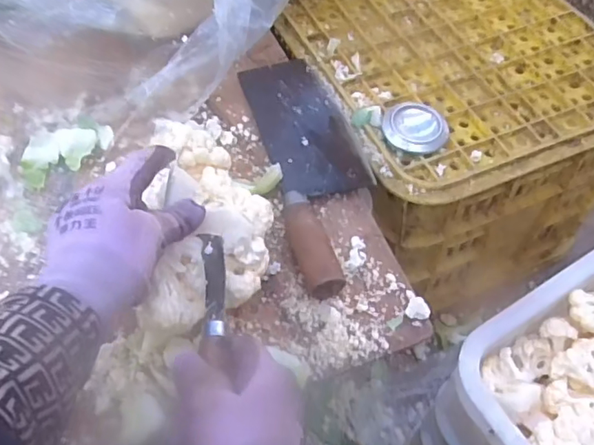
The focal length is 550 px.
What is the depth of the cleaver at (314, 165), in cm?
50.6
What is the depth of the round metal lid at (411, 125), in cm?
53.8
